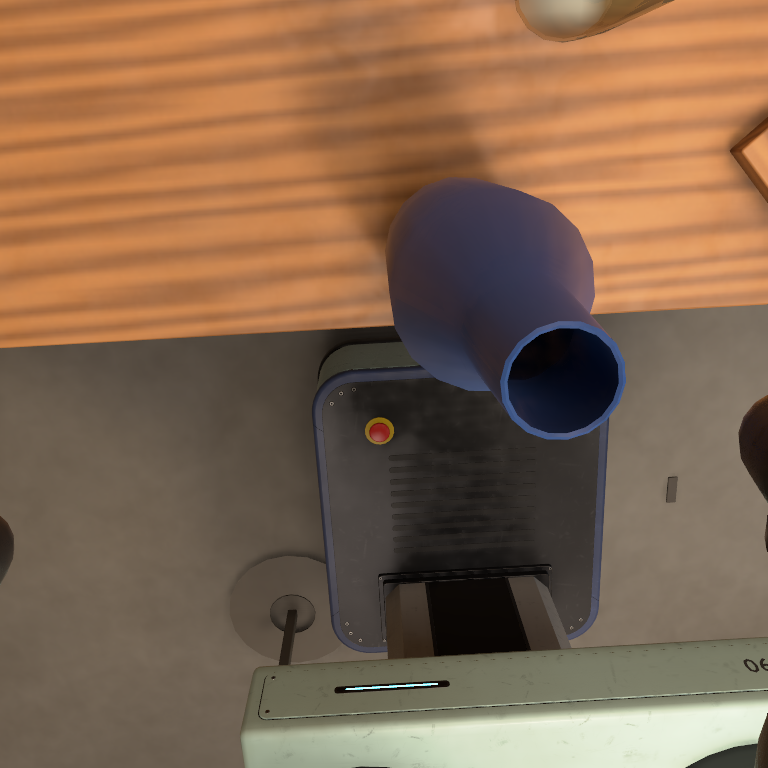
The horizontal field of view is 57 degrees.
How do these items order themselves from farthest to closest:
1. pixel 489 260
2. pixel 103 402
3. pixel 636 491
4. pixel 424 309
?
pixel 636 491, pixel 103 402, pixel 424 309, pixel 489 260

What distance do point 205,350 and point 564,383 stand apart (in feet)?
3.92

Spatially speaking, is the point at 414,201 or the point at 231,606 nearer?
the point at 414,201

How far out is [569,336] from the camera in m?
0.33

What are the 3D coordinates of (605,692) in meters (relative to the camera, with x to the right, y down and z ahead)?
(0.179, 0.249, 0.568)

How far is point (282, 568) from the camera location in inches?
59.45

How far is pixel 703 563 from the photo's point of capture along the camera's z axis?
5.073 feet

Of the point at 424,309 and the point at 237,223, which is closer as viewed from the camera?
the point at 424,309

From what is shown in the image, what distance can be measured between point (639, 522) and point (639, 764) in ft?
3.29

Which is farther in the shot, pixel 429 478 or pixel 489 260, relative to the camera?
pixel 429 478

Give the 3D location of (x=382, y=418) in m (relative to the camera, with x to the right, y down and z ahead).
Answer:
(-0.002, 0.056, 1.137)

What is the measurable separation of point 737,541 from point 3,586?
159.6 cm

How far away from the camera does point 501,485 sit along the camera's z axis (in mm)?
1182

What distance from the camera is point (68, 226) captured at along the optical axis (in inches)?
18.71

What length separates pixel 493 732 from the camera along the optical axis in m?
0.55

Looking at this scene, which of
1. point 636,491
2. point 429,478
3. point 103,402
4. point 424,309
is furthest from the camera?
point 636,491

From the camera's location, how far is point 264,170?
466 mm

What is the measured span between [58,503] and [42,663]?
417 millimetres

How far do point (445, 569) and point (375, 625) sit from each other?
169 mm

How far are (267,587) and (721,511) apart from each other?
3.239 ft

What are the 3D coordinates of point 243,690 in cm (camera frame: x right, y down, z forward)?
(-32.6, 71.0, 163.2)

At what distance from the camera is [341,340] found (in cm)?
136.4

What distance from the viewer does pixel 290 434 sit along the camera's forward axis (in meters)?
1.43
